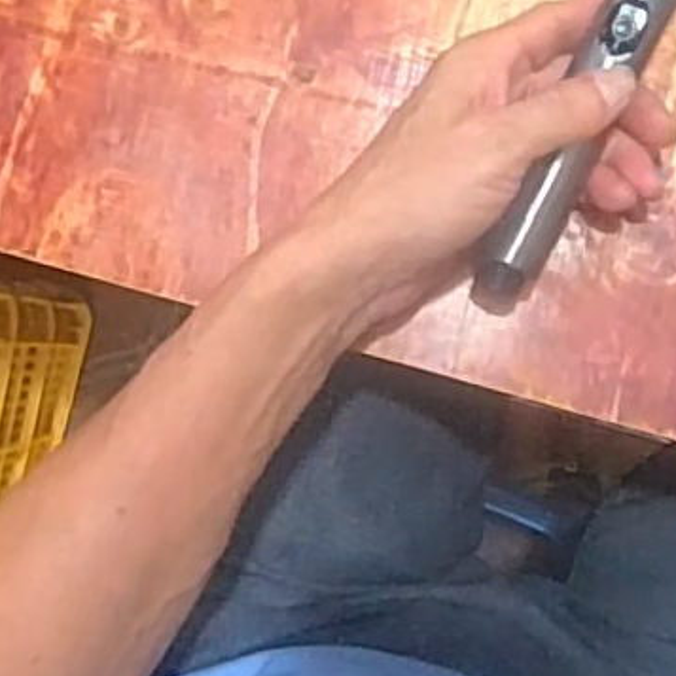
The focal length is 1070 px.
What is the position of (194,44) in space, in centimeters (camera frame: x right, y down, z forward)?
(-6.1, -12.6, 45.4)

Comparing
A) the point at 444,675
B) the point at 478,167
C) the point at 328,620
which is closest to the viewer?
the point at 478,167

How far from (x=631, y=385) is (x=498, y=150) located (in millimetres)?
126

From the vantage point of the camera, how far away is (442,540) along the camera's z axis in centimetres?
57.6

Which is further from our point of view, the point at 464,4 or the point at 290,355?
the point at 464,4

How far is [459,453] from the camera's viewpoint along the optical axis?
582 mm

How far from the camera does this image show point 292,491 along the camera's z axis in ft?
1.723

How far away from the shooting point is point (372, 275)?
38.3cm

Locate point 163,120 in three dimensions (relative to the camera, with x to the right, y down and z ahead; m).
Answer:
(-0.074, -0.093, 0.455)

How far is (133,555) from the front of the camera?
388 mm

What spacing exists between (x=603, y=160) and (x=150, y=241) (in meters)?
0.190

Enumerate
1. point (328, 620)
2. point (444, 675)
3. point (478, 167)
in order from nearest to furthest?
point (478, 167)
point (444, 675)
point (328, 620)

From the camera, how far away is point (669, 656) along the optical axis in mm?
530

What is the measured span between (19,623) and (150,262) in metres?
0.156

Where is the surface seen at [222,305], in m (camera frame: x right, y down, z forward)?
(-0.041, -0.012, 0.384)

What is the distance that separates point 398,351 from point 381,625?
15.8 cm

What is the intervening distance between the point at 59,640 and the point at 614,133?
0.908ft

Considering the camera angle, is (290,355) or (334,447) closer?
(290,355)

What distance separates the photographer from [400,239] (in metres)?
0.369

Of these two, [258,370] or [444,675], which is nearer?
[258,370]

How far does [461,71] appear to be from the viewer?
1.241ft

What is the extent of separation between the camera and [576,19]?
0.399 metres

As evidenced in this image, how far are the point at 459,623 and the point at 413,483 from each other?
0.072 m
